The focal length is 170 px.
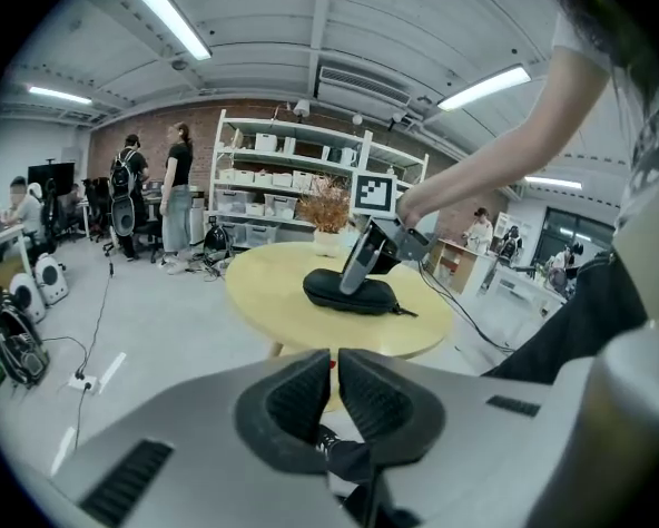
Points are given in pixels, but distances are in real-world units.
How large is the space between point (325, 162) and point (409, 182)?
5.588 ft

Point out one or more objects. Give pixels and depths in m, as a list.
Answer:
- case (351, 293): 0.253 m

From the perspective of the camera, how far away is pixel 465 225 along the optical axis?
3192mm

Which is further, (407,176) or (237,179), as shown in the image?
(407,176)

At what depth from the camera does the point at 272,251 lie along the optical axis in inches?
20.62

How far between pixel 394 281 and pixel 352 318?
0.810 ft

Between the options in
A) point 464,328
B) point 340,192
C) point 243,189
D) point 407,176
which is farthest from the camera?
point 407,176

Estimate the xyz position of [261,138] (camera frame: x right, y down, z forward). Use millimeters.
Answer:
(-843, -1527, 1707)

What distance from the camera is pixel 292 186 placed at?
2.015 meters

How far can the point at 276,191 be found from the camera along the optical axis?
7.670ft

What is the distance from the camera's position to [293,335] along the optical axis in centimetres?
19.5

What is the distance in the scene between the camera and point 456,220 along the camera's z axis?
3.120 m

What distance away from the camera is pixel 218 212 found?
1.958 m

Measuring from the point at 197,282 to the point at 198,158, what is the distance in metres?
2.197

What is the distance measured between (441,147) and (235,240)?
382.3 centimetres

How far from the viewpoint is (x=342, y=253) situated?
24.96 inches

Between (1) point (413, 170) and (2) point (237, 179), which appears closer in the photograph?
(2) point (237, 179)

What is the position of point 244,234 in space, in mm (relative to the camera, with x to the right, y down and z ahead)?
(-1130, -394, 2094)
